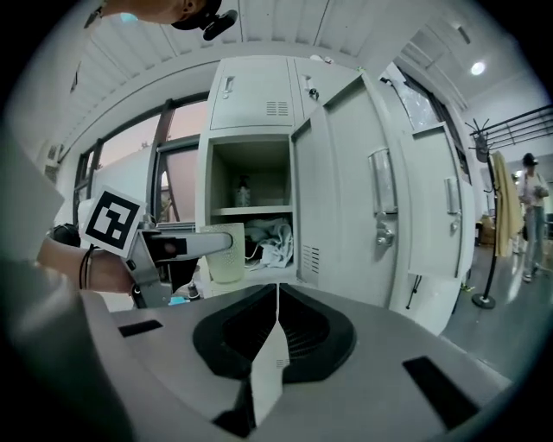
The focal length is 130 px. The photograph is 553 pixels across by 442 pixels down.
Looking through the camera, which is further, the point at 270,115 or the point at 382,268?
the point at 270,115

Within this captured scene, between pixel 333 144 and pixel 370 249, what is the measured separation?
0.197 metres

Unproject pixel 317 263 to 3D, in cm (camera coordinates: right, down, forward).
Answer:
(9.4, 9.7, 28.3)

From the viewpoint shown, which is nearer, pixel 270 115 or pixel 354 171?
pixel 354 171

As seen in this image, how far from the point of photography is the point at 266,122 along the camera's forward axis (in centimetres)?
33.9

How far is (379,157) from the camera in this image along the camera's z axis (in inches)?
5.63

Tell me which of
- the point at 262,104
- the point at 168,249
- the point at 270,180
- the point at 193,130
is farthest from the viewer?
the point at 193,130

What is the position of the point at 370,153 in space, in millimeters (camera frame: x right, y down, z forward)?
(138, -100, 157)

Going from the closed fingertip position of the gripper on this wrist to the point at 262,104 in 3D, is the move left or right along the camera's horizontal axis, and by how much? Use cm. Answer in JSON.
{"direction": "left", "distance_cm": 3.8}

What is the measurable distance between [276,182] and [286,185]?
0.138 meters

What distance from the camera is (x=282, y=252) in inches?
18.84

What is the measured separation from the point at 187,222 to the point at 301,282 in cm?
110.9

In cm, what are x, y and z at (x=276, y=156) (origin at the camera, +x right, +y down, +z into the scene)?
(0.3, -26.0, 49.7)

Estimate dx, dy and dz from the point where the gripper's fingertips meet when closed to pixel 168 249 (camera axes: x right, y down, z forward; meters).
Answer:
(-0.115, -0.021, 0.017)

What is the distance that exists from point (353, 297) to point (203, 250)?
0.244m

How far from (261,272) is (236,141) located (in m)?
0.422

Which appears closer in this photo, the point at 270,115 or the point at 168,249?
the point at 168,249

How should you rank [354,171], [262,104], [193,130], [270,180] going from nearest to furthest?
[354,171] < [262,104] < [270,180] < [193,130]

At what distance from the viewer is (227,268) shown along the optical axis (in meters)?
0.192

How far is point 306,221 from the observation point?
32.1 centimetres

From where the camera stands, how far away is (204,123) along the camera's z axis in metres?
0.329

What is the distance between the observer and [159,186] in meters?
1.015

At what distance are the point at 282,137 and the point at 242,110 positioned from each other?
160 mm

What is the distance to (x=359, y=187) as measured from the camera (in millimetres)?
181

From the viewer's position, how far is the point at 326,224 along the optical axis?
0.814 ft

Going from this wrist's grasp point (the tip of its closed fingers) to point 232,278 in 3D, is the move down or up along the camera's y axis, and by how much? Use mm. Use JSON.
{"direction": "down", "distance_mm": 40}

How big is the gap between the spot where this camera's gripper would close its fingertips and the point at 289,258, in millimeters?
377
